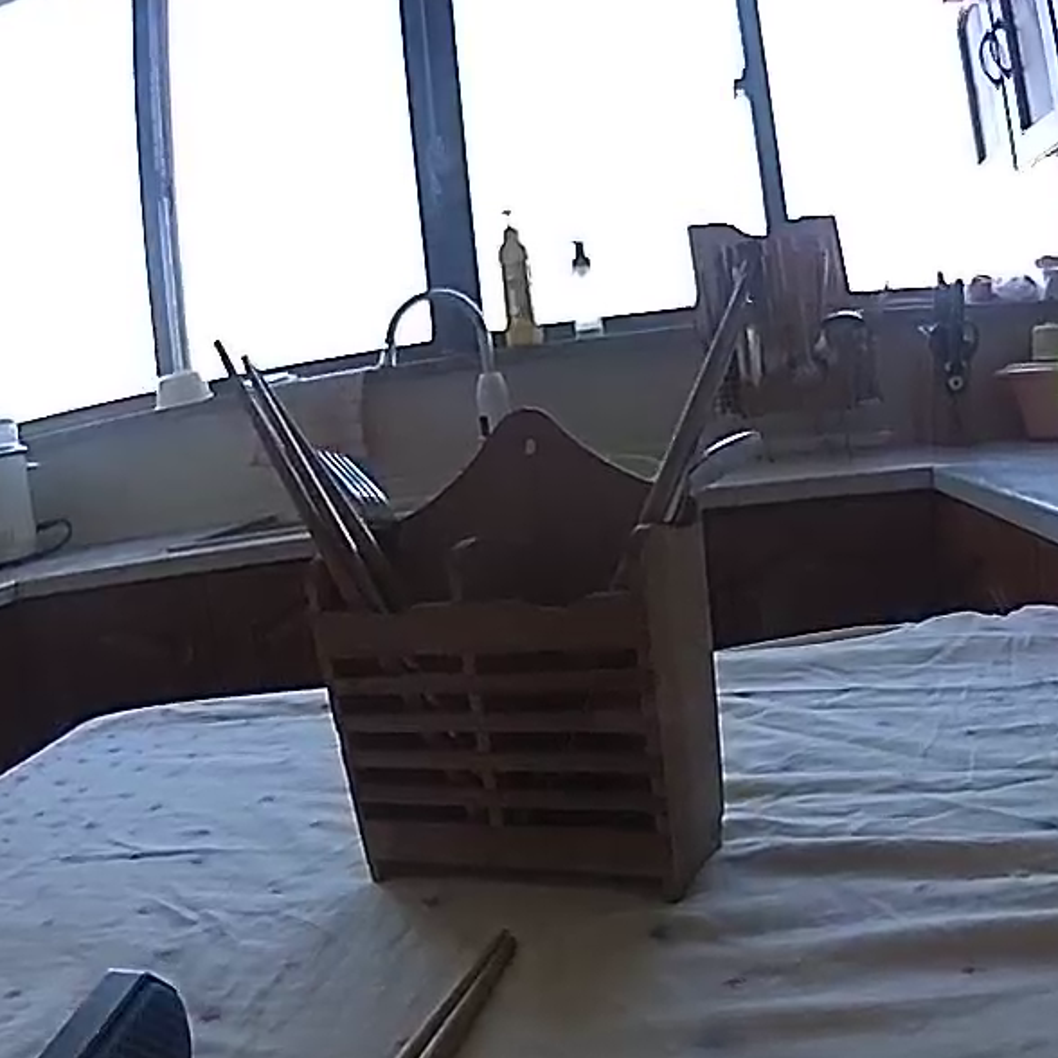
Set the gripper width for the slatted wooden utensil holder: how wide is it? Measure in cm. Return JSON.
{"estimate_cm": 15.8}
